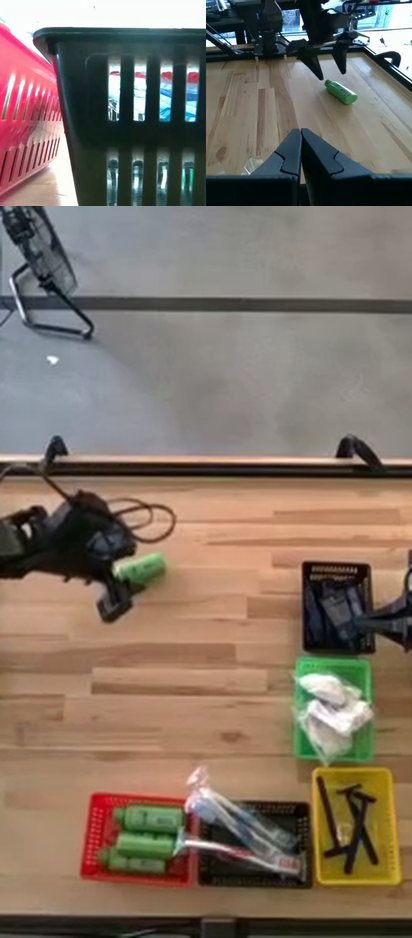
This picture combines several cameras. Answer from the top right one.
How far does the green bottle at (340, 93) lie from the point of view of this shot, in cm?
approx. 45.7 centimeters
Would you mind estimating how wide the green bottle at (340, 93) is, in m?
approx. 0.035 meters
